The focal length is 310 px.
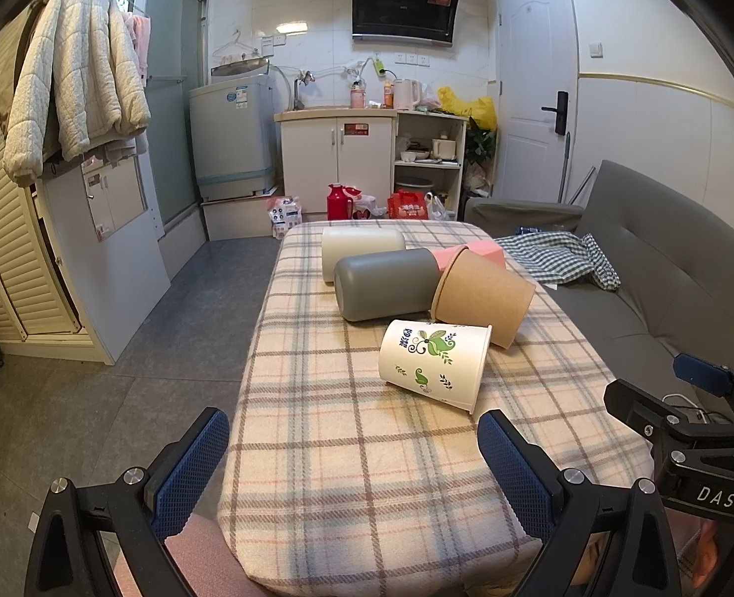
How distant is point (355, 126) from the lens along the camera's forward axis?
1695 millimetres

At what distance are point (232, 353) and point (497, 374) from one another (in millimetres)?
959

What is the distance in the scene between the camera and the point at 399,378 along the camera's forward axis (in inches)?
9.22

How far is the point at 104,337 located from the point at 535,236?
1.677m

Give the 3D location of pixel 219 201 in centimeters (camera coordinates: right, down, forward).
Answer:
(-95.2, -65.1, 177.6)

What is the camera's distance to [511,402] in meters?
0.242

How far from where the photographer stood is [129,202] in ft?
3.329

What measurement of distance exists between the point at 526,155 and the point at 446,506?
2018mm

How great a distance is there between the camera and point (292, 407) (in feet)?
0.771

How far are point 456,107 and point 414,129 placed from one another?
358 millimetres

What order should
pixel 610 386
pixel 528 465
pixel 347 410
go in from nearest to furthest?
pixel 528 465 < pixel 610 386 < pixel 347 410

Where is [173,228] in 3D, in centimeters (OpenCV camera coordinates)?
(-109.1, -42.2, 146.9)

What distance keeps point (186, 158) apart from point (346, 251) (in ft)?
6.034

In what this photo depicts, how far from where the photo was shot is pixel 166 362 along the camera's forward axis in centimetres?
93.9

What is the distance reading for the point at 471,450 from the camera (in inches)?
8.01

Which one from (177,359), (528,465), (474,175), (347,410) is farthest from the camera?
(474,175)

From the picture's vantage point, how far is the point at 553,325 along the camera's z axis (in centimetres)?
33.5

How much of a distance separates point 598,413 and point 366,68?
2395 millimetres

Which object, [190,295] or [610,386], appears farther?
[190,295]

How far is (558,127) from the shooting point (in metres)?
1.197

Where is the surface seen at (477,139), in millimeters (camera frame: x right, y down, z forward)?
(774, -1124, 1841)

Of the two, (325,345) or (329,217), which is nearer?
(325,345)

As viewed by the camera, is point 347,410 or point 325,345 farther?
point 325,345
